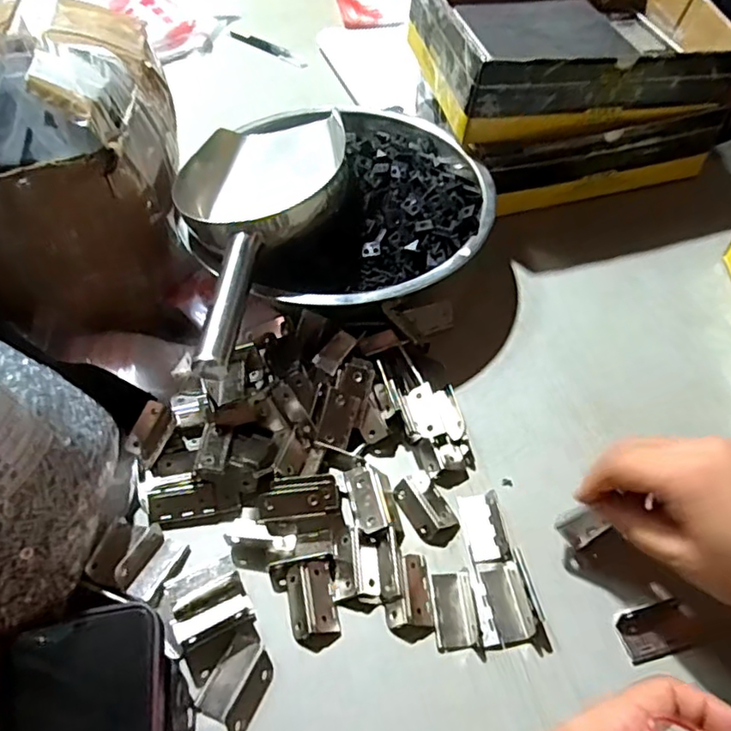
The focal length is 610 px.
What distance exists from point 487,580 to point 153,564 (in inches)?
7.93

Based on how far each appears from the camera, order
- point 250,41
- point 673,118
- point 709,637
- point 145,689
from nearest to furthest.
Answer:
point 145,689 → point 709,637 → point 673,118 → point 250,41

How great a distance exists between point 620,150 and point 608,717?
0.47m

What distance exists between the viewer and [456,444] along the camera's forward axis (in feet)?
1.36

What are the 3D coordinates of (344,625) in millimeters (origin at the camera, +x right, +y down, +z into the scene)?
(-12, 150, 350)

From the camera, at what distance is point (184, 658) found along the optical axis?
33.7 cm

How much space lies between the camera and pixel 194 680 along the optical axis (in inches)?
13.10

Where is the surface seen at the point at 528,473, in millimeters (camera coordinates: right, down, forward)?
(111, 73, 411)

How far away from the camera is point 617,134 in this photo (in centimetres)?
53.6

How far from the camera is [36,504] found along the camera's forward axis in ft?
1.02

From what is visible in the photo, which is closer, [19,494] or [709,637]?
[19,494]

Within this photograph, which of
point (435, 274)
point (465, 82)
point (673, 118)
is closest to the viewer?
point (435, 274)

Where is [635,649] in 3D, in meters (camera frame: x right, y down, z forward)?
(0.152, 0.159, 0.341)

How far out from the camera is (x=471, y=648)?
1.124 feet

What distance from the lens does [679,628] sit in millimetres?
347

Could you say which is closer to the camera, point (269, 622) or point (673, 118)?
point (269, 622)

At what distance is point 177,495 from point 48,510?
0.08 meters

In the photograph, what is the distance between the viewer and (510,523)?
1.271ft

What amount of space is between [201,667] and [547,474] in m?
0.25

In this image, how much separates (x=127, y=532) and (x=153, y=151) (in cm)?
26.4

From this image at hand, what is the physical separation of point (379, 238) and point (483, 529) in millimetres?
217

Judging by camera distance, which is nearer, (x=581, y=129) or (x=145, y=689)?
(x=145, y=689)

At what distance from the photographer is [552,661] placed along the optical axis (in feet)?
1.11
